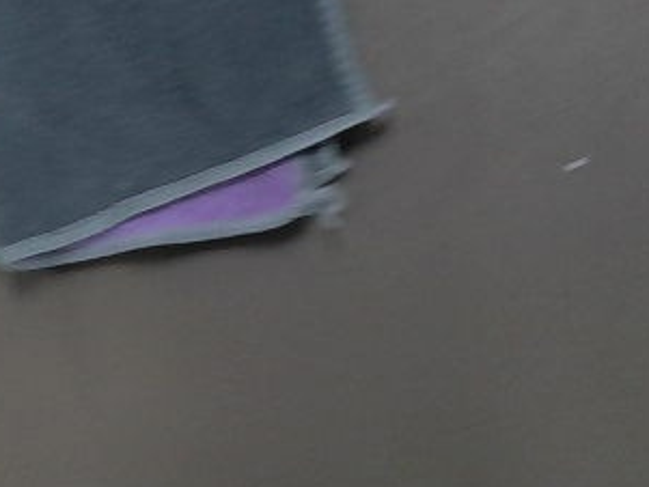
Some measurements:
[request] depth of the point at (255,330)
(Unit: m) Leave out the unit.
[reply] 0.320
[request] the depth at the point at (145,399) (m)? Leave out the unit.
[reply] 0.321
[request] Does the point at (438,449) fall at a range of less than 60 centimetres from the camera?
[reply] Yes
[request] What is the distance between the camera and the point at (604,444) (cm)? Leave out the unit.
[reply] 29.9
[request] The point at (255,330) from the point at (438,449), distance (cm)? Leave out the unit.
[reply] 6.9
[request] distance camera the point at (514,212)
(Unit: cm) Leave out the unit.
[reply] 31.4
